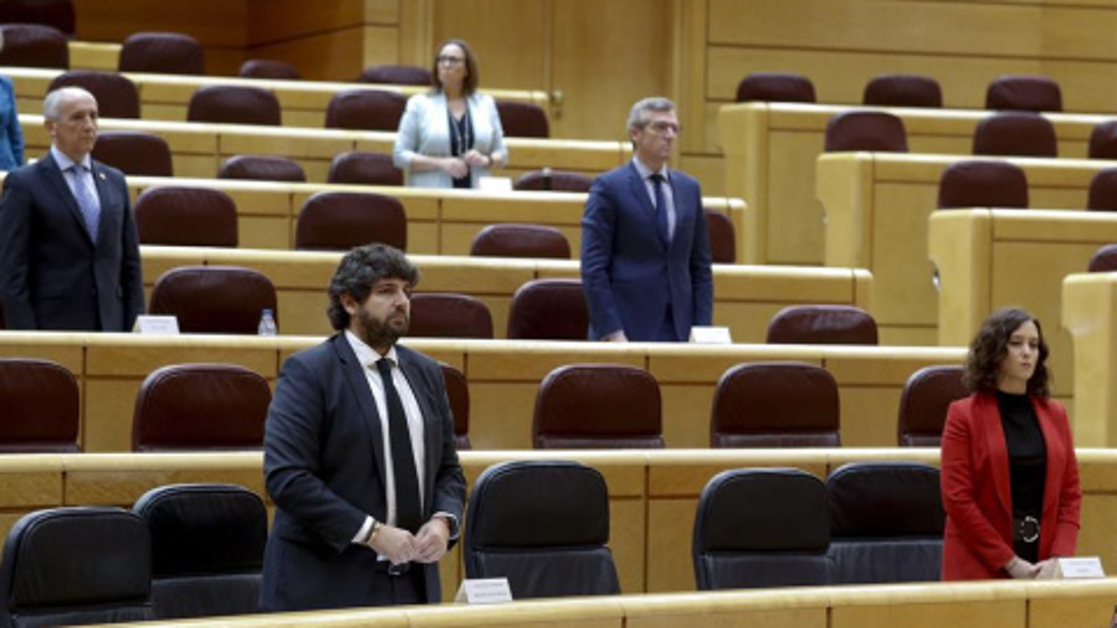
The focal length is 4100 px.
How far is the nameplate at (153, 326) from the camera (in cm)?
1096.1
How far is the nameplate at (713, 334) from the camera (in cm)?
1197.7
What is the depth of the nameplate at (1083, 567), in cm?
824.2
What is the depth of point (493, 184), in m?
15.445
